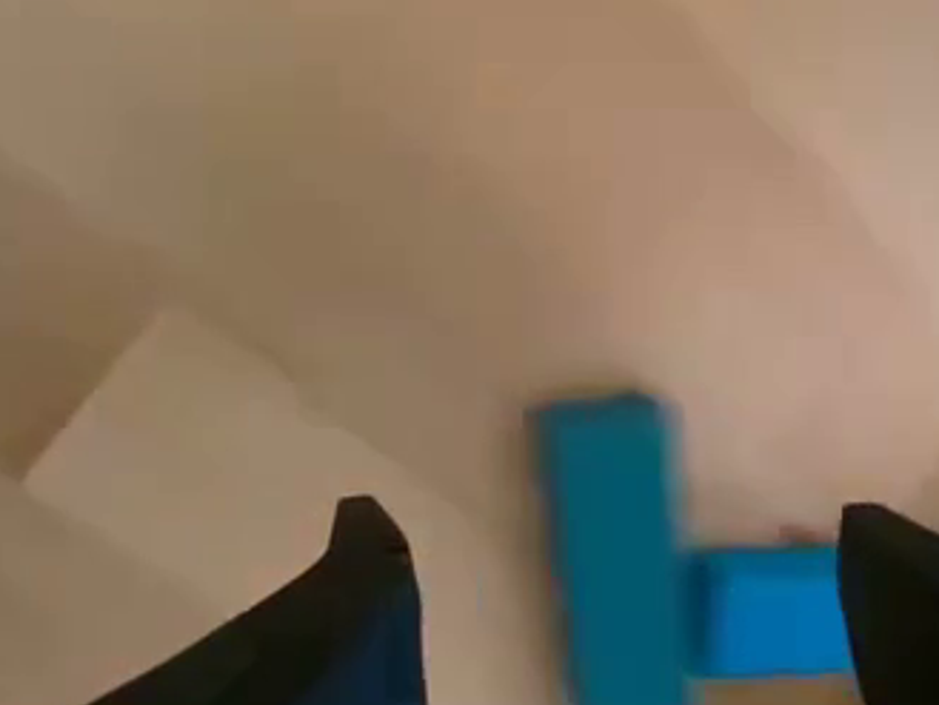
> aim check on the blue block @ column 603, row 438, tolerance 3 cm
Yes.
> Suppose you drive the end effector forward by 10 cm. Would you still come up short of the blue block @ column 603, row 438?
No.
